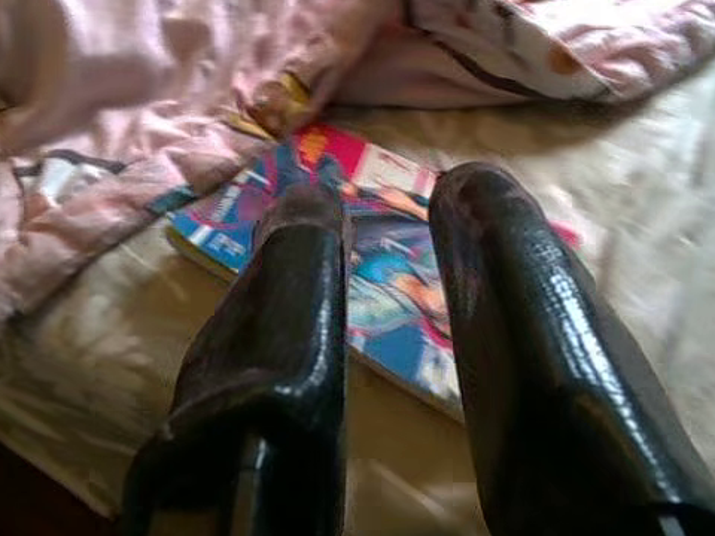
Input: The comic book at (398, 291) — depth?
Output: Roughly 0.337 metres.
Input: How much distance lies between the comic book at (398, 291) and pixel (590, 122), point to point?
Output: It's about 0.232 metres.
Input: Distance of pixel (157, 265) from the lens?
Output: That's 0.377 metres.
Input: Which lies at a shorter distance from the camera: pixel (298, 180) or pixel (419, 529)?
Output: That would be pixel (419, 529).
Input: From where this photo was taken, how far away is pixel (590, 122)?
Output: 0.451 metres.
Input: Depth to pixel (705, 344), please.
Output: Estimated at 0.323 metres.
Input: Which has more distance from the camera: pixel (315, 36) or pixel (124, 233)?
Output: Pixel (315, 36) is the more distant one.
